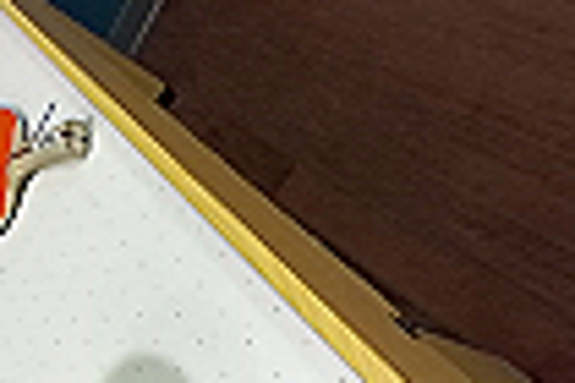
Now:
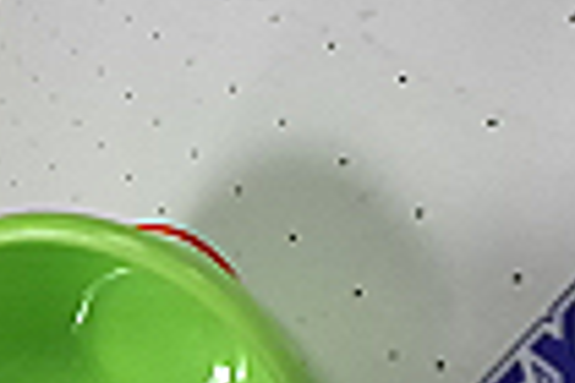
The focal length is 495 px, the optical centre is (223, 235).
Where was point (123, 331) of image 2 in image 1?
out of view
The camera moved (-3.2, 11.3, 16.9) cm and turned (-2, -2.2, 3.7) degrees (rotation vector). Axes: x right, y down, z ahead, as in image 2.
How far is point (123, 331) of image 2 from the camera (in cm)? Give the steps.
In image 1: out of view, so can't triangulate
Depth: about 15.5 cm
